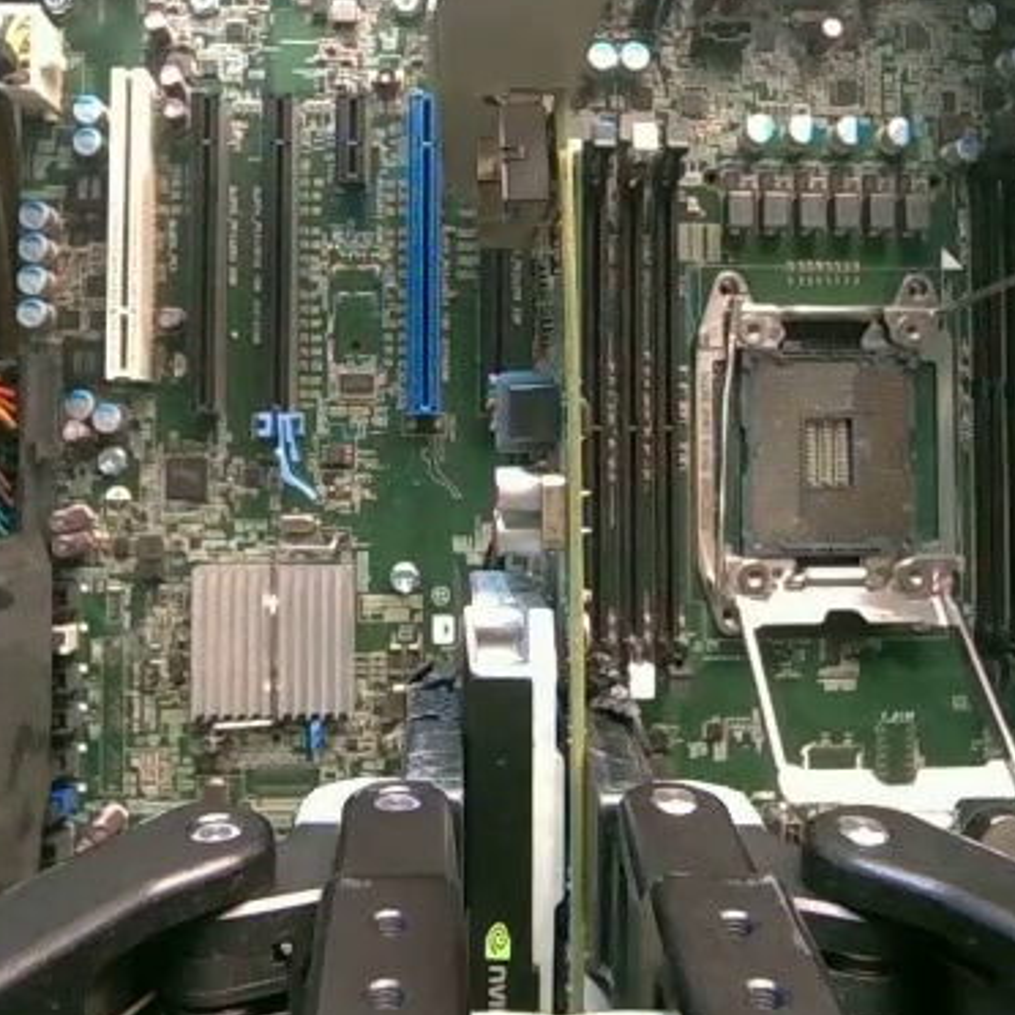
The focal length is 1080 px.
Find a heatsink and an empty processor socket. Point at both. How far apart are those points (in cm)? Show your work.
Heatsink: at (274, 639), depth ~ 29.8 cm
Empty processor socket: at (822, 448), depth ~ 30.8 cm
Offset in the image plane ~ 16.4 cm
Depth offset = 30.8 - 29.8 = 1.0 cm
Straight-line distance = sqrt(offset in the image plane**2 + depth offset**2) = sqrt(16.4**2 + 1.0**2) = 16.4 cm
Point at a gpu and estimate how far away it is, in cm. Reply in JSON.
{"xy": [519, 678], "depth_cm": 12.2}
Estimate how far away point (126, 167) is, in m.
0.295
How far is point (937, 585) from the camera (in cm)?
30.4
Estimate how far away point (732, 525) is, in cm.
30.7
